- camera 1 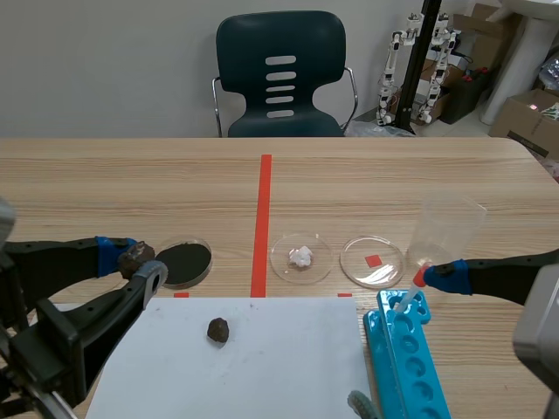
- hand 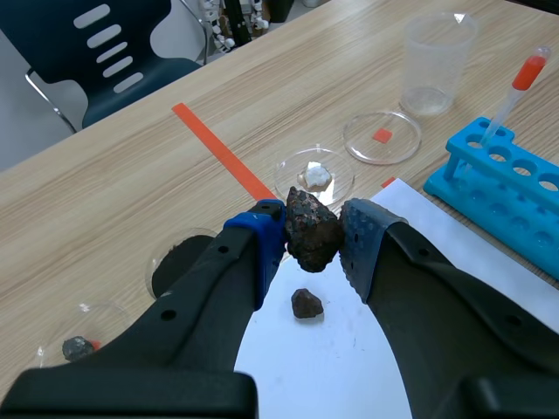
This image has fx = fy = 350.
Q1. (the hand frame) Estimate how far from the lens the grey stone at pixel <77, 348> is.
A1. 11.7 inches.

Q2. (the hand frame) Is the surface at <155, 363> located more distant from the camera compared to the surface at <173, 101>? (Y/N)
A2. N.

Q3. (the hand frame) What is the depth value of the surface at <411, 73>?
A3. 16.0 inches.

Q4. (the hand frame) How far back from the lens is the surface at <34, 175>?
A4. 18.7 inches.

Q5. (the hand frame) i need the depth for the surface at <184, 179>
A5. 16.9 inches.

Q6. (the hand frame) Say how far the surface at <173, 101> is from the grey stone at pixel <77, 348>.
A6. 14.8 inches.

